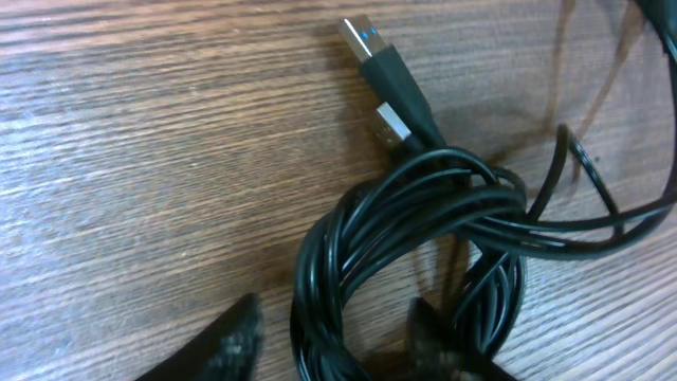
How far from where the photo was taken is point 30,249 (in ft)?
0.29

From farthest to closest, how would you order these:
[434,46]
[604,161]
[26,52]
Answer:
[604,161], [434,46], [26,52]

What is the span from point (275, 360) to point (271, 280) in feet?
0.09

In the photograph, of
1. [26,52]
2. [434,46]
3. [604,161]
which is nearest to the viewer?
[26,52]

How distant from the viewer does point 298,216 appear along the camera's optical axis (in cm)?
11.1

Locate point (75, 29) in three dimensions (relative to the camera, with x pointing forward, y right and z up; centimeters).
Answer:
(8.7, -6.7, 4.2)

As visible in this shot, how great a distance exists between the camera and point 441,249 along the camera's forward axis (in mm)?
130

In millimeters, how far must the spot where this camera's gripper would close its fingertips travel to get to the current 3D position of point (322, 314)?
5

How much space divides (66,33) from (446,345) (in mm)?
116

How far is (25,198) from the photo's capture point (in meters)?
0.09

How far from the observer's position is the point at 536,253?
11.3cm

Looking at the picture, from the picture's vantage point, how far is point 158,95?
94 mm

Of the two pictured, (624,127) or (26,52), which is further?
(624,127)

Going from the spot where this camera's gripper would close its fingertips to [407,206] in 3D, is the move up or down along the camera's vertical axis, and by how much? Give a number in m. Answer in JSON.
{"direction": "up", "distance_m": 0.029}

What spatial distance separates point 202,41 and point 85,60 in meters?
0.03

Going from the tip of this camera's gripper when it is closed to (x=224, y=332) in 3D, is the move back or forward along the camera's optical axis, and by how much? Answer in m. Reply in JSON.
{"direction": "back", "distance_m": 0.026}

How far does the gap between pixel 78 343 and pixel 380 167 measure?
104 mm

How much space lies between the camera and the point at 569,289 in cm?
15.6

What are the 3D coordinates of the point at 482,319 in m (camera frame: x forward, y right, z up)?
(0.125, 0.053, -0.047)

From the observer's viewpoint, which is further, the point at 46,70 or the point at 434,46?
the point at 434,46

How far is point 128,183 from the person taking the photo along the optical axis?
95 mm

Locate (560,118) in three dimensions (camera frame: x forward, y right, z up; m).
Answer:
(0.141, 0.092, 0.030)

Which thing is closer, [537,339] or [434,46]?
[434,46]

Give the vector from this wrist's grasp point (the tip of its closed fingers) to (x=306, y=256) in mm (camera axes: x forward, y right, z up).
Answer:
(2, -8, 15)

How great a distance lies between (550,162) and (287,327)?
0.12 metres

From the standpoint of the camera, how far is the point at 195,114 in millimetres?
98

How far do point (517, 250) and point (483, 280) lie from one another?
0.02 metres
